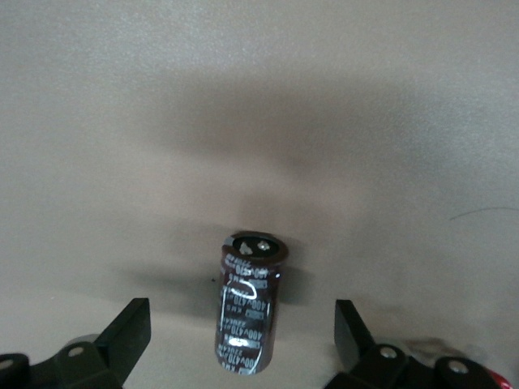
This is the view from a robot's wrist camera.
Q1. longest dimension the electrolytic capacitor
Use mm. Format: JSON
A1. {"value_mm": 67}

